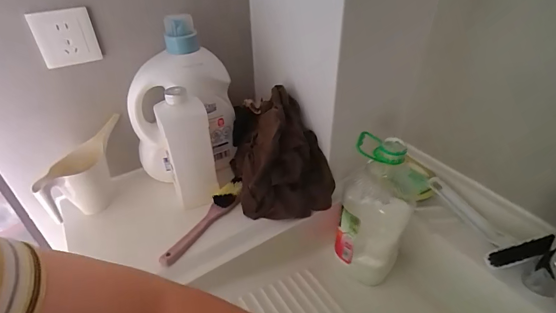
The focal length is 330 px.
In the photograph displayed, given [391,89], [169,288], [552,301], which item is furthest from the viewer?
[391,89]

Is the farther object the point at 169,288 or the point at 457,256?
the point at 457,256

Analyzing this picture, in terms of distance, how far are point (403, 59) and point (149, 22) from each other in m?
0.469

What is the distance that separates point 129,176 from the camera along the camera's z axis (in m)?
0.708

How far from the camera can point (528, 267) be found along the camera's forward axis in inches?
20.32

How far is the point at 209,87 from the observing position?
2.007 feet

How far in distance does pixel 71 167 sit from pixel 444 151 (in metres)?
0.705

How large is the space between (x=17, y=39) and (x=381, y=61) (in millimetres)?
606

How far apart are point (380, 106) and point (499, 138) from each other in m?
0.240

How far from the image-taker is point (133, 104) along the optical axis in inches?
23.64

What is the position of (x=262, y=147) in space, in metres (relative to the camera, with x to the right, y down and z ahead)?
(-0.029, -0.017, 0.600)

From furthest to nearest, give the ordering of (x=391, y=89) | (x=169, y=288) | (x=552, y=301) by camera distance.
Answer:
(x=391, y=89), (x=552, y=301), (x=169, y=288)

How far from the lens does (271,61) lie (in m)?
0.685

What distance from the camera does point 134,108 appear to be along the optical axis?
608 mm

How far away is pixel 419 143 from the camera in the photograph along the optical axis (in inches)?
26.75

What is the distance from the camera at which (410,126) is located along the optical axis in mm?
666

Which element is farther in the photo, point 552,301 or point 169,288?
point 552,301

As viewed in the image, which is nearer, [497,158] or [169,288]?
[169,288]

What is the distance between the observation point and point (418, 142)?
0.678 m

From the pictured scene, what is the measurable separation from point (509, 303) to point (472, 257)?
0.265 feet

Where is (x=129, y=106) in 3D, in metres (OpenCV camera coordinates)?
(-0.272, -0.092, 0.598)

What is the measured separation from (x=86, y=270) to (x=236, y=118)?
1.449 ft

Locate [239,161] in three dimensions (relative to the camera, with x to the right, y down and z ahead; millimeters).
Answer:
(-75, 10, 643)
